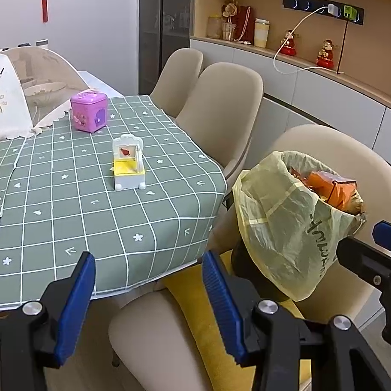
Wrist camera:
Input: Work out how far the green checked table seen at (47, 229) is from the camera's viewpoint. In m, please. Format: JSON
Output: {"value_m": 0.356}
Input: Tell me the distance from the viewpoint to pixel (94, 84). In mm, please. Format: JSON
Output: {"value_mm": 1018}
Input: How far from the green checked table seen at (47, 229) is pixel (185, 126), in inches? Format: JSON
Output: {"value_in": 41.0}
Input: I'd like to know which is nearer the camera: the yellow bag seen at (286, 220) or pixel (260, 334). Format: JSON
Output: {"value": "pixel (260, 334)"}
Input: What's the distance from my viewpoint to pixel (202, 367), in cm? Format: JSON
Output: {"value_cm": 50.1}
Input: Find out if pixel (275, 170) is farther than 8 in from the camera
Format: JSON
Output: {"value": true}
